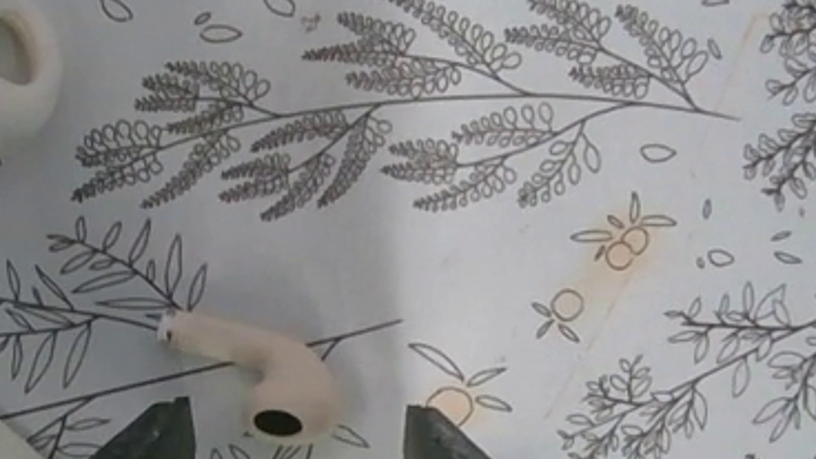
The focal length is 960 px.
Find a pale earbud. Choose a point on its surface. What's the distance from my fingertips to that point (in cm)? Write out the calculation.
Where the fingertips would meet: at (294, 423), depth ≈ 14.9 cm
Pale earbud: at (293, 404), depth ≈ 15.7 cm
Ahead = object depth - fingertip depth = 15.7 - 14.9 = 0.8 cm
Right of the fingertips ≈ 0.0 cm
Down from the fingertips ≈ -0.2 cm
Distance = √(ahead² + right² + down²) = √(0.8² + 0.0² + (-0.2)²) = 0.8 cm
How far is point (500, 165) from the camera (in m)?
0.160
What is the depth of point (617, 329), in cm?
17.0
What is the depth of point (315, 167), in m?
0.153
